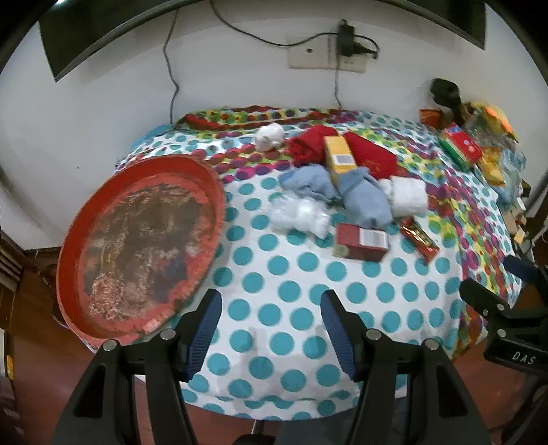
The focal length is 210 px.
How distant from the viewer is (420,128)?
0.39 meters

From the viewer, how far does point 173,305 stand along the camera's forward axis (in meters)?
0.18

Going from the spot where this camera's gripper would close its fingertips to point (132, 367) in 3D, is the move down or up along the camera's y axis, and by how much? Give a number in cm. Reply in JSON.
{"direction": "down", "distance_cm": 1.8}

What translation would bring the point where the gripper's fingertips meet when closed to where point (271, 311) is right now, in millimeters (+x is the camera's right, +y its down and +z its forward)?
(1, 43, 79)

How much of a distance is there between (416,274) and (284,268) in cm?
16.7

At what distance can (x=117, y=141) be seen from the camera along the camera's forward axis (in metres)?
0.45

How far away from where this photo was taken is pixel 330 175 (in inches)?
10.29

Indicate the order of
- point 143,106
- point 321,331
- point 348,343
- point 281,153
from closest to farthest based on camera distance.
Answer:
point 348,343
point 321,331
point 281,153
point 143,106

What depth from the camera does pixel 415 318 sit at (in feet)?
0.60

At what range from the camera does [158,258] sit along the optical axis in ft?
0.83

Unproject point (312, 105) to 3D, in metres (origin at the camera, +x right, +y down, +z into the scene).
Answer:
(0.099, -0.308, 0.419)

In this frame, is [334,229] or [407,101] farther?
[407,101]

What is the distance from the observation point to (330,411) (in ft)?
0.49

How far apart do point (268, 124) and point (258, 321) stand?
15.44 inches

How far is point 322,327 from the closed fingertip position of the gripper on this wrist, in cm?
10.2

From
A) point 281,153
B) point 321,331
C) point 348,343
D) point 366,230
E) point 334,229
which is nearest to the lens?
point 348,343

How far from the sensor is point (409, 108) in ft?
1.26

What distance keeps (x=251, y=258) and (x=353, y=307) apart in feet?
0.42

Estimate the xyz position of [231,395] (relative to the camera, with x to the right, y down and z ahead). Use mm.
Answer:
(-39, 159, 163)

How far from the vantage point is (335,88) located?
1.231 ft

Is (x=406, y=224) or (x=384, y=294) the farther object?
(x=406, y=224)

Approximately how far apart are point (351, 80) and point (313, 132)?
0.23 m

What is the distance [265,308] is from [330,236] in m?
0.12

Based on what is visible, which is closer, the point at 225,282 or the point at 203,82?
the point at 225,282

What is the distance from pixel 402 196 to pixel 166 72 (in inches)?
20.37

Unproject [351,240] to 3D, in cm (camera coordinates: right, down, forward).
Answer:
(8.7, 0.5, 21.3)

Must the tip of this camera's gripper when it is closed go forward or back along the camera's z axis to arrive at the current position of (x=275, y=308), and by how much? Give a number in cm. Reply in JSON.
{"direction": "forward", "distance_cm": 8.0}
